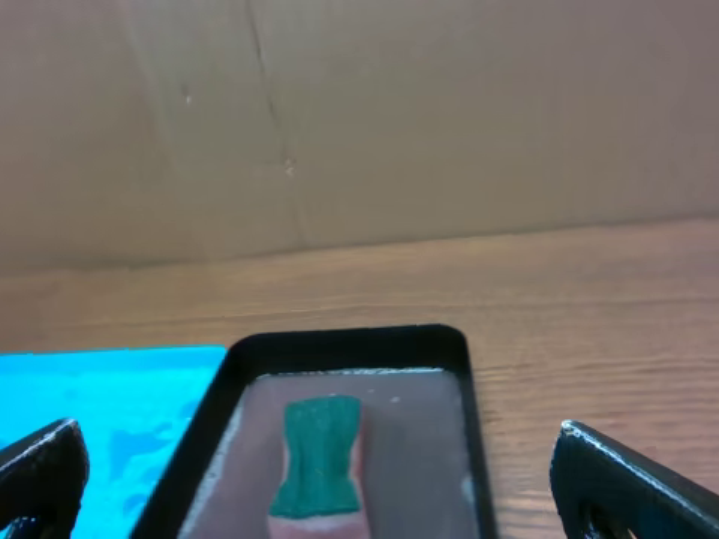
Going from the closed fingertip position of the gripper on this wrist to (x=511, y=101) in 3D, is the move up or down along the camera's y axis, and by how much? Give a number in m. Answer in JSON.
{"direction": "up", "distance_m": 0.215}

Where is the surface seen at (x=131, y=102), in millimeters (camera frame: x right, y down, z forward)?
(-283, -207, 576)

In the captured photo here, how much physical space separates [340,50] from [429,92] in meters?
0.106

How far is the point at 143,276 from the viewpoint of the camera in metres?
0.654

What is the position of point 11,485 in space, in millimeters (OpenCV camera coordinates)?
(-53, 33, 68)

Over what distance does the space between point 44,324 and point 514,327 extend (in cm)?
53.7

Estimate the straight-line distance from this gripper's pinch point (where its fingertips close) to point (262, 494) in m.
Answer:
0.239

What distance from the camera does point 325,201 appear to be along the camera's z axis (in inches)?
24.24

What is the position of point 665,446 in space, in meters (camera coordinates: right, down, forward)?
(0.182, 0.106, 0.306)

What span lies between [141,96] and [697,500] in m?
0.640

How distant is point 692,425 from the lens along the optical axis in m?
0.317

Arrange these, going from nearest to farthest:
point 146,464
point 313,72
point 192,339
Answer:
point 146,464
point 192,339
point 313,72

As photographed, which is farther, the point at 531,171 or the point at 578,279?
the point at 531,171

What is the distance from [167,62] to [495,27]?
363 mm

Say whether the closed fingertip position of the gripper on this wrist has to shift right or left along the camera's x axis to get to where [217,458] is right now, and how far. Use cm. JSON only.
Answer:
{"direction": "left", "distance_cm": 9.0}

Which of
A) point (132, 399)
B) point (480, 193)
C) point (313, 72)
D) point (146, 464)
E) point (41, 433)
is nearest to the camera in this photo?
point (41, 433)

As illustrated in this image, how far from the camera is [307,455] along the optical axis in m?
0.294

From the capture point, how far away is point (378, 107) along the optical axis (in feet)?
1.807

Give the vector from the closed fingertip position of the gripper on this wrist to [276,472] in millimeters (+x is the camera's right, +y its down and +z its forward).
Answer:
(-46, 99, 222)

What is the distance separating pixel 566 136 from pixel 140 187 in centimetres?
53.2

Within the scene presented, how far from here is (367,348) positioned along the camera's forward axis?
393 millimetres

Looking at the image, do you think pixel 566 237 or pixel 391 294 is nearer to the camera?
pixel 391 294

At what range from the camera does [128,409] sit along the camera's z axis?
0.394m

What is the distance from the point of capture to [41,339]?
52.8 centimetres

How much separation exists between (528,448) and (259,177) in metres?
0.438

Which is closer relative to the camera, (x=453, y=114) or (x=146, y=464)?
(x=146, y=464)

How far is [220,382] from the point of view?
368 mm
